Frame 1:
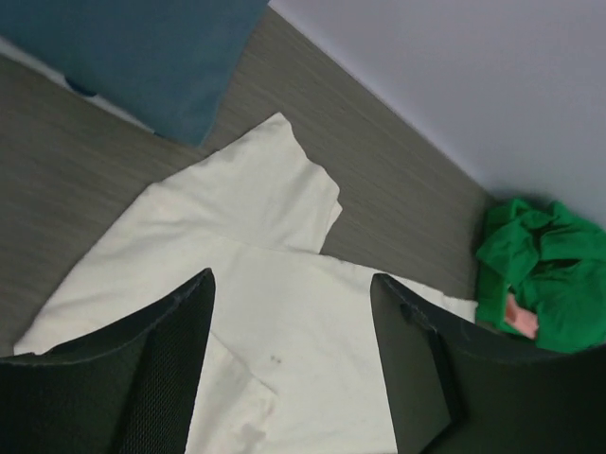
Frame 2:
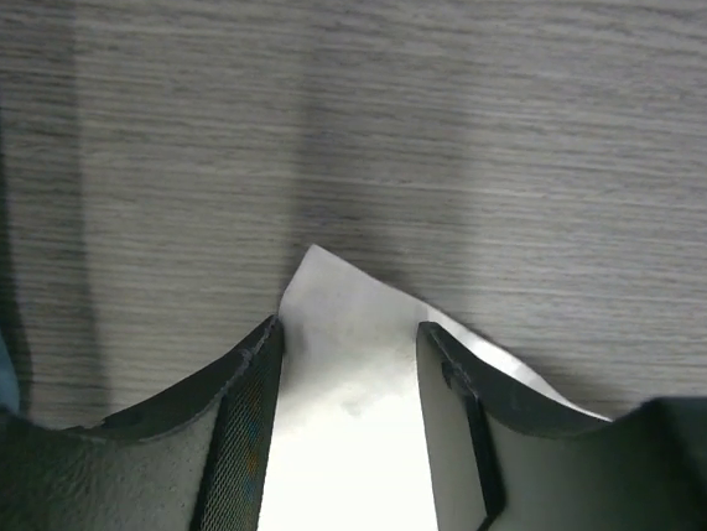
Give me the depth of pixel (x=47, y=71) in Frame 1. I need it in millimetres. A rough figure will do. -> 345 mm
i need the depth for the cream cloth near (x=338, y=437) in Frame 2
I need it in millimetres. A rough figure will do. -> 164 mm
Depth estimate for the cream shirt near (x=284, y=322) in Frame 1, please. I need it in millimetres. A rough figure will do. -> 470 mm
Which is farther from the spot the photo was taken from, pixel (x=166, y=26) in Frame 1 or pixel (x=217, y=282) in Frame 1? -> pixel (x=217, y=282) in Frame 1
